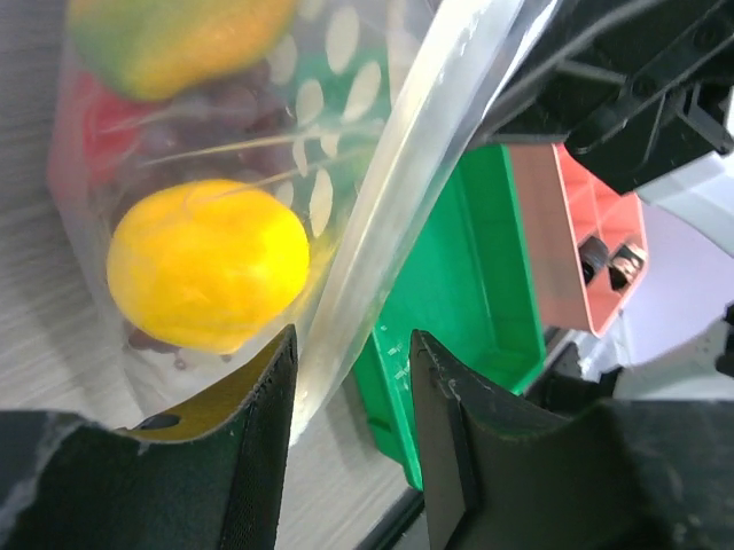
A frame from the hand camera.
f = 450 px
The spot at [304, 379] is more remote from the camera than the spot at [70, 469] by 11.3 cm.
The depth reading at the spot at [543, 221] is 55.5 cm.
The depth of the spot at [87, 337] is 27.9 cm.
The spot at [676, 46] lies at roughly 12.3 cm from the camera.
